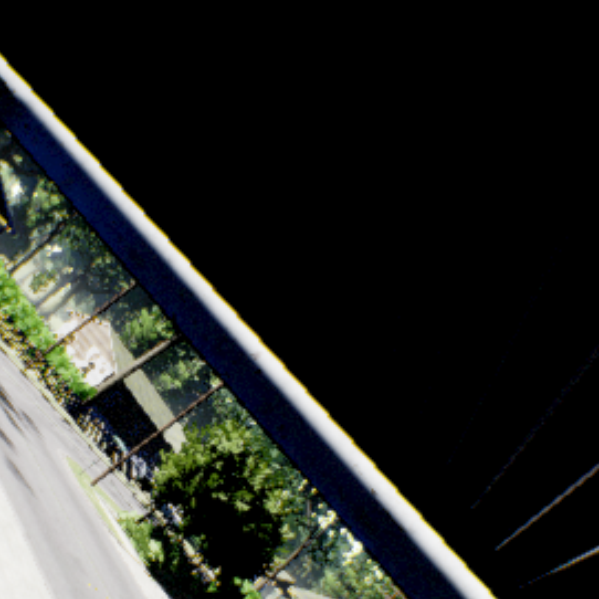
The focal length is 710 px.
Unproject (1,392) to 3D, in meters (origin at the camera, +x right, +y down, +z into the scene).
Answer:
(-11.34, 3.43, 25.26)

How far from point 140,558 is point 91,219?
25972 mm

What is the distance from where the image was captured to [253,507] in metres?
32.1

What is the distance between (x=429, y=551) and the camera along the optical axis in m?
3.45

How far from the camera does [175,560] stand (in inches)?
1197

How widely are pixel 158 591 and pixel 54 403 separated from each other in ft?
57.6

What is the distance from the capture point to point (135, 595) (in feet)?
68.8

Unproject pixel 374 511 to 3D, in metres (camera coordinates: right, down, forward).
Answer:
(0.37, 1.07, 3.55)

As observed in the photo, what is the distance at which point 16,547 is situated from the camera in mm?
12819

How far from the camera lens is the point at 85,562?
58.2 ft

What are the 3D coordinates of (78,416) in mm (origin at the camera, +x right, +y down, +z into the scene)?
(-14713, 7694, 44872)

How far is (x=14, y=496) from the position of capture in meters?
15.8

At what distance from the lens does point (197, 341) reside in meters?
4.07

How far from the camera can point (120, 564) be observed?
2239 centimetres

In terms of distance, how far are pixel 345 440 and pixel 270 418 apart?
1.36ft
